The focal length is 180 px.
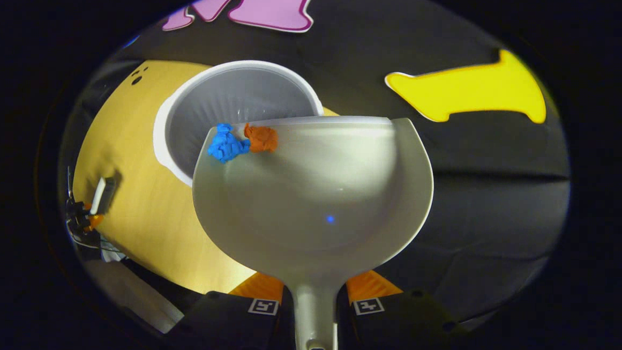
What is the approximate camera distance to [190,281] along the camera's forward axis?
0.309 meters

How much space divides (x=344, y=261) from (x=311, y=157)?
0.110 m

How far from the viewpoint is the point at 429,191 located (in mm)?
113

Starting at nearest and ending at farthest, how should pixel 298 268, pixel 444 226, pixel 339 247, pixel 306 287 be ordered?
pixel 306 287 → pixel 298 268 → pixel 339 247 → pixel 444 226

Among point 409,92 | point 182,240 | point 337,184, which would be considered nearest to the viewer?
point 337,184

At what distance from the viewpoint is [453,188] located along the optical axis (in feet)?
1.354

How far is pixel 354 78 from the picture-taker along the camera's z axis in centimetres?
28.1

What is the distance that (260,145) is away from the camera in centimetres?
15.8

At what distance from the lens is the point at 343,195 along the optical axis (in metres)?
0.158

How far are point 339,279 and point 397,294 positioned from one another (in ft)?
0.137

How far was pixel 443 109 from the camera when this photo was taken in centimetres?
22.9

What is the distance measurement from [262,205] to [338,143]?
0.334 feet

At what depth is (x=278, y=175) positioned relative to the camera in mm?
168

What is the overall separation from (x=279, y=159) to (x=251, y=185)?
0.041 meters

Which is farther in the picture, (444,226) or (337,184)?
(444,226)

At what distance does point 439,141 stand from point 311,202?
0.404 m

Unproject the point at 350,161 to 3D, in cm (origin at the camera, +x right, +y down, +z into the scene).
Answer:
(3.8, -1.6, 16.4)

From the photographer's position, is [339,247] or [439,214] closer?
[339,247]

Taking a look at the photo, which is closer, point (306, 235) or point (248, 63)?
point (306, 235)

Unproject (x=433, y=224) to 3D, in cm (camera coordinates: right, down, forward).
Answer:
(41.2, 18.5, 44.6)

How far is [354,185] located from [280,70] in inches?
7.90

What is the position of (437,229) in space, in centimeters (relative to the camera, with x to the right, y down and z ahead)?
(42.4, 19.9, 43.0)

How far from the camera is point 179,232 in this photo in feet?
1.090
